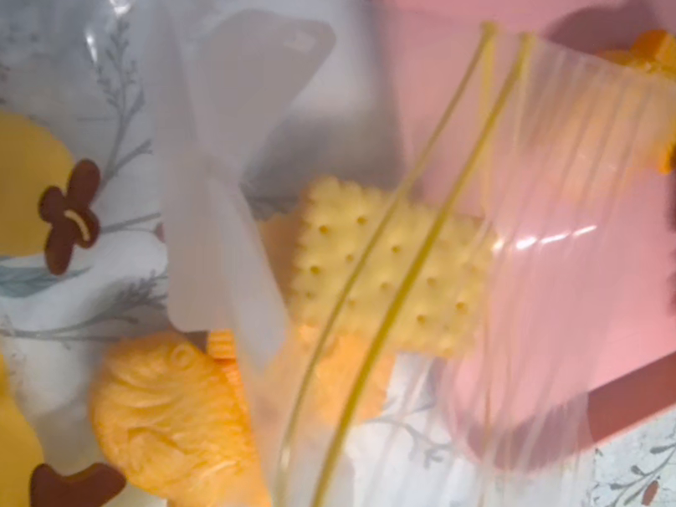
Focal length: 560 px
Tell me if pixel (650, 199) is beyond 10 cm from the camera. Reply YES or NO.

YES

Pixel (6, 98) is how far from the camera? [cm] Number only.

11.9

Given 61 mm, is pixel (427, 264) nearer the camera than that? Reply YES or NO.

NO

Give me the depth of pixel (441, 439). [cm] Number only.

16.7

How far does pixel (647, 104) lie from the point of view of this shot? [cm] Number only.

16.0

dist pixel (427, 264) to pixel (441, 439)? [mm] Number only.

62

